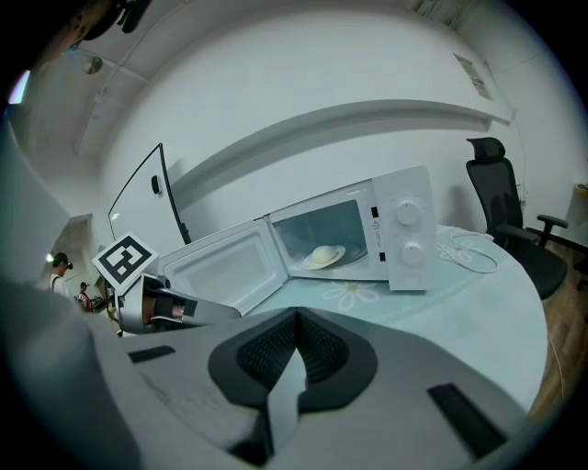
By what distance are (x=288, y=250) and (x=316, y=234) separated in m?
0.199

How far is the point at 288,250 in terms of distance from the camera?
20.20 inches

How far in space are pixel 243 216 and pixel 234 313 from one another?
0.845 m

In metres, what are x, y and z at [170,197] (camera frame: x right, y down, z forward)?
(-0.747, -0.224, 0.651)

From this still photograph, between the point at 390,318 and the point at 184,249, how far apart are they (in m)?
0.486

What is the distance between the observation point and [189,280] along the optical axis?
0.286 meters

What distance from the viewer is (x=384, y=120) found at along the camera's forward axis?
665mm

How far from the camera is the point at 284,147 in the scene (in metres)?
0.791

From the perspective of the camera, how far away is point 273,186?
862mm

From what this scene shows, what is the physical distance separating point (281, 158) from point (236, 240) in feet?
2.180

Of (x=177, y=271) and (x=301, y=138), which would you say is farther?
(x=301, y=138)

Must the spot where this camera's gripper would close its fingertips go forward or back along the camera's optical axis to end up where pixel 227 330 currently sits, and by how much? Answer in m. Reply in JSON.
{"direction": "back", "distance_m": 0.042}

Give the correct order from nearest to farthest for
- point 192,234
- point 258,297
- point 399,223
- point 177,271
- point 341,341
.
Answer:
point 341,341
point 399,223
point 177,271
point 258,297
point 192,234

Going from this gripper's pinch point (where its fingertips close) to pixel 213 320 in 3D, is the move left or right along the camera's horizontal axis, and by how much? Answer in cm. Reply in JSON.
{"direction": "left", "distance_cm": 9.3}

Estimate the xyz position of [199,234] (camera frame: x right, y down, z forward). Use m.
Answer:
(-0.783, -0.005, 1.009)

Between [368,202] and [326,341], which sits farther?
[368,202]

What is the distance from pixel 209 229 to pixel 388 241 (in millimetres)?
1137

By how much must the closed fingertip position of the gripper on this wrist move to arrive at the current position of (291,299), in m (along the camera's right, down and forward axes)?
(-0.004, 0.145, 0.296)

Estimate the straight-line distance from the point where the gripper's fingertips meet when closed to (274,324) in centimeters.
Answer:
3.2

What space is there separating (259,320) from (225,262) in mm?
336

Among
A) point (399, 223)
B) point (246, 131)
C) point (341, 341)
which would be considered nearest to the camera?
point (341, 341)

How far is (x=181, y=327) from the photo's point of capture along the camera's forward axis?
0.113 metres

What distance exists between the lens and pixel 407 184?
7.34 inches

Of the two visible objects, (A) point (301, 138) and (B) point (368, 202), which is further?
(A) point (301, 138)

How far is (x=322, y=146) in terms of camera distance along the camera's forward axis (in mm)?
770

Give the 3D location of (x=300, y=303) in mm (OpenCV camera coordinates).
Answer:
(16, 194, 371)

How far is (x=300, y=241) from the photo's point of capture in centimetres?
59.1
